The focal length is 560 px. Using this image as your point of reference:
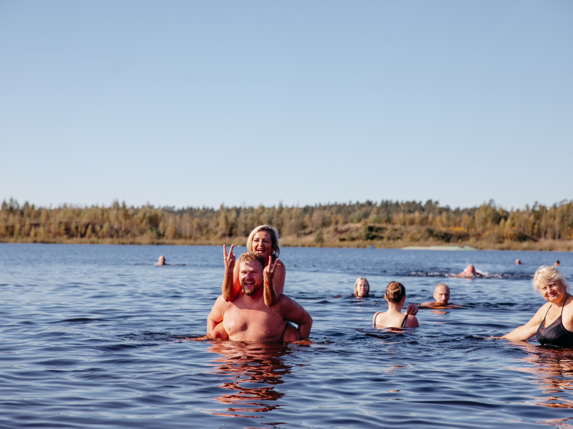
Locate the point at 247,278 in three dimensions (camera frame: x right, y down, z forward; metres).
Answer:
(-0.56, 0.93, 8.21)

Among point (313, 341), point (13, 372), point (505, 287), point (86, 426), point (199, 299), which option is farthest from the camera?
point (505, 287)

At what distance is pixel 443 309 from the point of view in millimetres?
15258

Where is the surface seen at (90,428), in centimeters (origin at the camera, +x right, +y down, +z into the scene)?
(-186, 203, 537)

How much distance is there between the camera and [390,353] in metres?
8.93

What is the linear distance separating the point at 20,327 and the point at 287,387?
22.8 feet

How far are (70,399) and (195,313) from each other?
7.86 m

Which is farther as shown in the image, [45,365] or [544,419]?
[45,365]

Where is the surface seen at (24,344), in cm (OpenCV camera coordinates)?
(-436, 217, 945)

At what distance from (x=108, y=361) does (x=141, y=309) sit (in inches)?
264

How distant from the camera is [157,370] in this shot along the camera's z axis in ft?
24.9

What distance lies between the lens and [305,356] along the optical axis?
8614 mm

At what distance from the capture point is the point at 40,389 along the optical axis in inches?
262

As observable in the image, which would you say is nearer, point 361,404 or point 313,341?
point 361,404

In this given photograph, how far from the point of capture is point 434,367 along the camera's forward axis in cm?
802

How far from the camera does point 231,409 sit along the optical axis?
5879 millimetres

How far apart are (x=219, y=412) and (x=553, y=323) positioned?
557 cm

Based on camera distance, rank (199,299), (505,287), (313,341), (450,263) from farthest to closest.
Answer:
(450,263), (505,287), (199,299), (313,341)

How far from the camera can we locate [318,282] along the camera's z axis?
26076 mm

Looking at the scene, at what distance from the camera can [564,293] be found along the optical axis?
831cm

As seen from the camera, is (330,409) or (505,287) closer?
(330,409)

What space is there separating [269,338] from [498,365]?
11.3 feet

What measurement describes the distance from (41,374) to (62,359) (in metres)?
0.93
